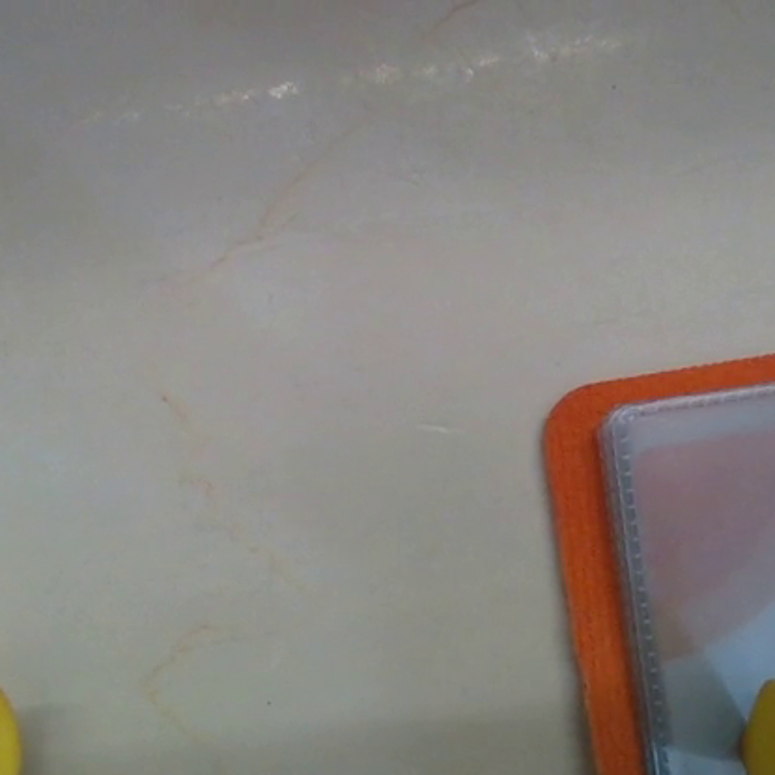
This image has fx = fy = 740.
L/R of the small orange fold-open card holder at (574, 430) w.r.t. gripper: right
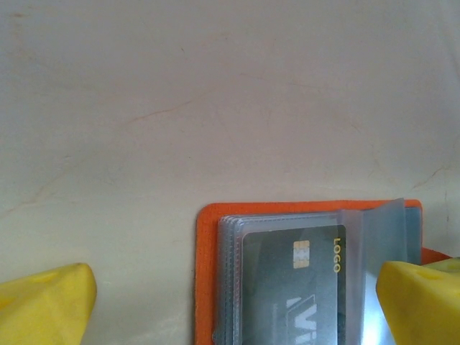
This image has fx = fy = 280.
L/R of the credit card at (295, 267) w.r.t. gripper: right
